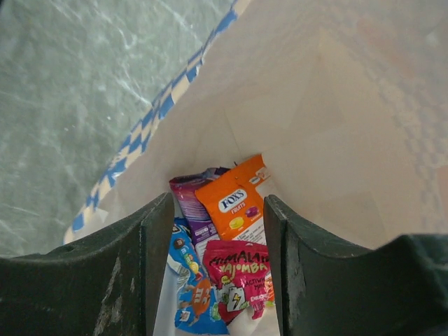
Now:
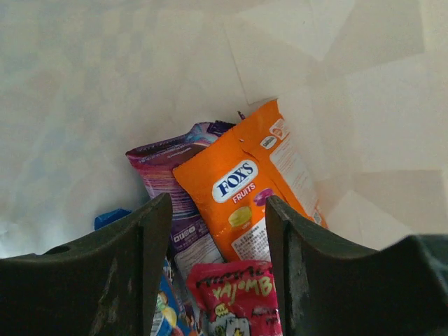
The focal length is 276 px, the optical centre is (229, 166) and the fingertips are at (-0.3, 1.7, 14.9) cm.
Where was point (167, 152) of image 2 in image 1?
[191, 182]
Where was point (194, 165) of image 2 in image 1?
[207, 190]
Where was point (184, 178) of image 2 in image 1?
[201, 197]
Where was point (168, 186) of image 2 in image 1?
[191, 201]
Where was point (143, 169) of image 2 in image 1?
[178, 190]
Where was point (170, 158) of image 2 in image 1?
[193, 185]
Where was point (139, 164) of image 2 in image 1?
[175, 187]
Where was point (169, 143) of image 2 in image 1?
[192, 177]
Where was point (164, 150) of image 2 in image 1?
[190, 181]
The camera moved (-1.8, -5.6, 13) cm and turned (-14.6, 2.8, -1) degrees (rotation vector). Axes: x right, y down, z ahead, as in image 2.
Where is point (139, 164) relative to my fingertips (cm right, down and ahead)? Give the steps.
In image 1: (175, 187)
Lens distortion: small
Without the rotation = (175, 187) rotated by (14.6, -2.8, 1) degrees = (160, 115)
Parallax in y = 115 - 164 = -49 px
Pixels from centre = 115 - 166 = -51 px
Depth = (focal length · move down - pixels from centre · move ahead) / parallax = (276 · (-5.6) - (-51) · 13) / (-49) = (-1545.6 - (-663)) / (-49) = -882.6 / (-49) = 18.0 cm
Right of the camera = (x - centre x) · depth / focal length = (139 - 229) · 18.0 / 276 = -5.9 cm
Down from the camera = (y - centre y) · depth / focal length = (164 - 166) · 18.0 / 276 = -0.1 cm
From the fingertips = (right, down, depth) - fingertips = (-5.9, -0.1, 18.0) - (-0.3, 1.7, 14.9) = (-5.6, -1.8, 3.1) cm
Between the fingers? no
